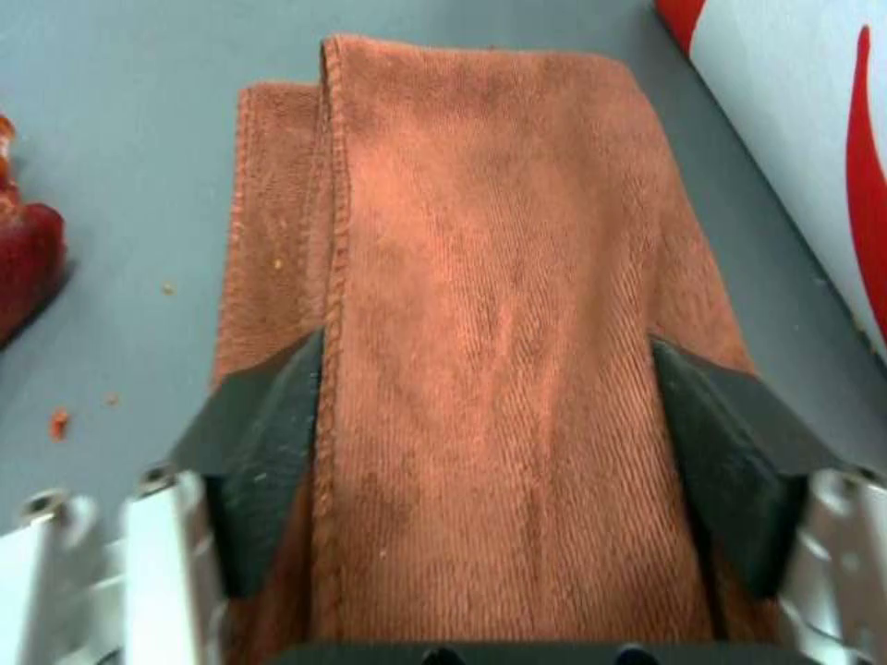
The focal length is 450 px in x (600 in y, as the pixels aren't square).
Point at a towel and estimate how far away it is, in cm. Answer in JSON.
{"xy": [476, 213], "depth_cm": 15.2}
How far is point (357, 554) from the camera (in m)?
0.100
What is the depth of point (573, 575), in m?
0.104
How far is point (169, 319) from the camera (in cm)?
13.0
